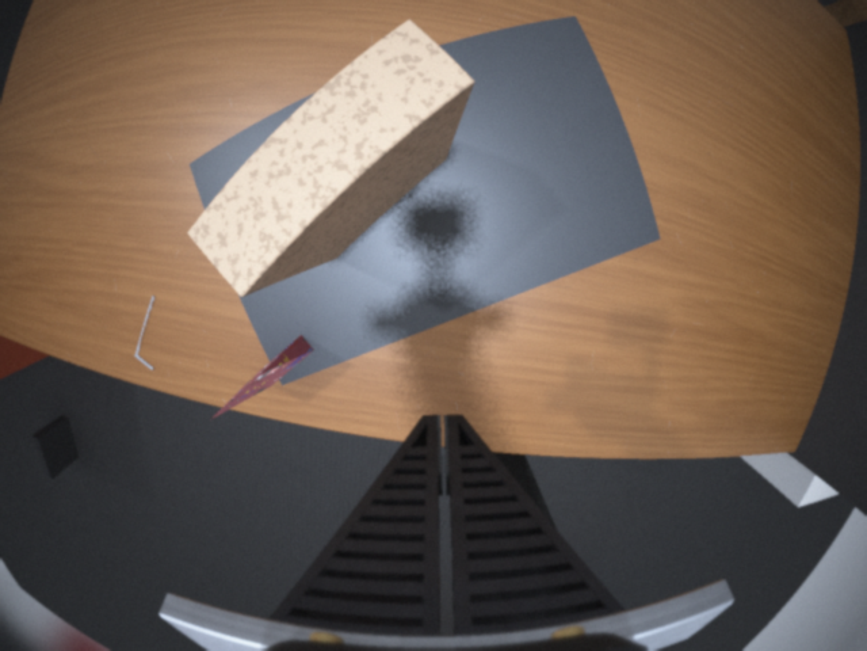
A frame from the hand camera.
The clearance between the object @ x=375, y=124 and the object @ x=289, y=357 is 8.2cm.
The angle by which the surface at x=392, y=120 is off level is 0°.
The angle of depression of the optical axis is 75°.
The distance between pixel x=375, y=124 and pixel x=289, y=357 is 22.8cm.
